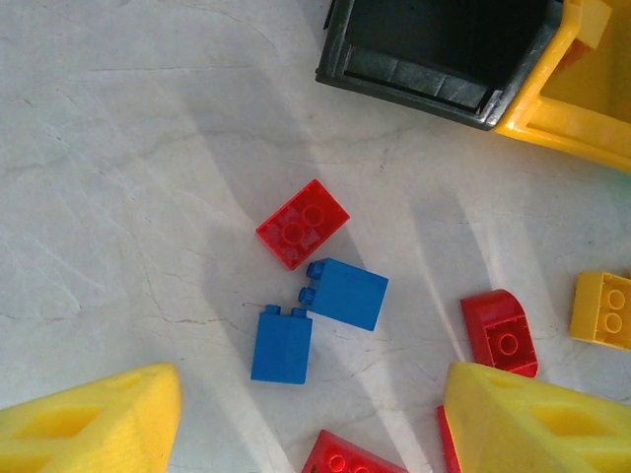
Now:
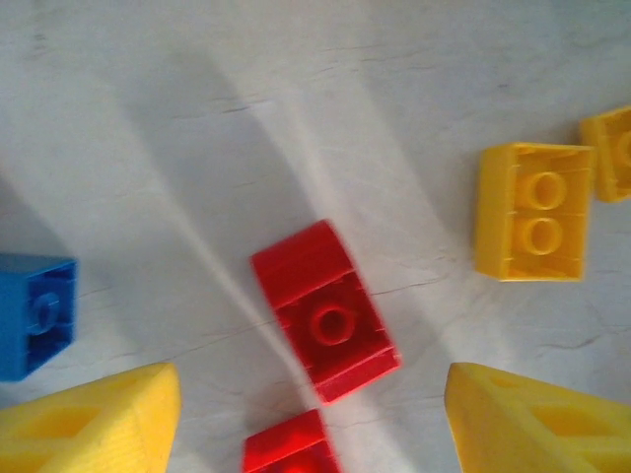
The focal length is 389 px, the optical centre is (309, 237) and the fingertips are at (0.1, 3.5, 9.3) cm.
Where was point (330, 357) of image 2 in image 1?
[504, 361]
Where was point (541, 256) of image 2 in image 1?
[611, 333]
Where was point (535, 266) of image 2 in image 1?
[608, 338]
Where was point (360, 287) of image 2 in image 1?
[526, 326]
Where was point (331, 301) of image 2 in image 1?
[508, 330]
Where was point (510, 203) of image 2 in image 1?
[599, 302]
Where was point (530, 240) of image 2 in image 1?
[606, 324]
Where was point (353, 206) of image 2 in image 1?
[510, 286]
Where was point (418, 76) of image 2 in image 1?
[550, 227]
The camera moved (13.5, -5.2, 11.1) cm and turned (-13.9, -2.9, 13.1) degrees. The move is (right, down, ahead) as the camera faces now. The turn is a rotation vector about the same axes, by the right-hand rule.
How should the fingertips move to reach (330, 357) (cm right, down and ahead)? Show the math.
Same point in image 1: (504, 361)
Lens distortion: small
With the camera's turn undone = (504, 361) rotated by (13.9, 2.9, -13.1) degrees = (535, 217)
Disparity in x = 535 - 330 = 205 px
Pixels from centre = 535 - 309 = 226 px
Depth = (focal length * move right - pixels from centre * move ahead) / disparity = (389 * 13.5 - 226 * 11.1) / 205 = (5251.5 - 2508.6) / 205 = 2742.9 / 205 = 13.4 cm
Right of the camera = (x - centre x) * depth / focal length = (330 - 309) * 13.4 / 389 = 0.7 cm
Down from the camera = (y - centre y) * depth / focal length = (357 - 237) * 13.4 / 389 = 4.1 cm
From the fingertips = (right, down, depth) - fingertips = (0.7, 4.1, 13.4) - (0.1, 3.5, 9.3) = (0.6, 0.6, 4.1) cm
Would closing now pinch that exact spot? no
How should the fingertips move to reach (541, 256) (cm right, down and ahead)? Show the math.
Same point in image 1: (611, 333)
Lens distortion: small
With the camera's turn undone = (611, 333) rotated by (13.9, 2.9, -13.1) degrees = (645, 165)
Disparity in x = 645 - 541 = 104 px
Pixels from centre = 645 - 309 = 336 px
Depth = (focal length * move right - pixels from centre * move ahead) / disparity = (389 * 13.5 - 336 * 11.1) / 104 = (5251.5 - 3729.6) / 104 = 1521.9 / 104 = 14.6 cm
Right of the camera = (x - centre x) * depth / focal length = (541 - 309) * 14.6 / 389 = 8.7 cm
Down from the camera = (y - centre y) * depth / focal length = (256 - 237) * 14.6 / 389 = 0.7 cm
From the fingertips = (right, down, depth) - fingertips = (8.7, 0.7, 14.6) - (0.1, 3.5, 9.3) = (8.6, -2.8, 5.3) cm
Would closing now pinch that exact spot? no
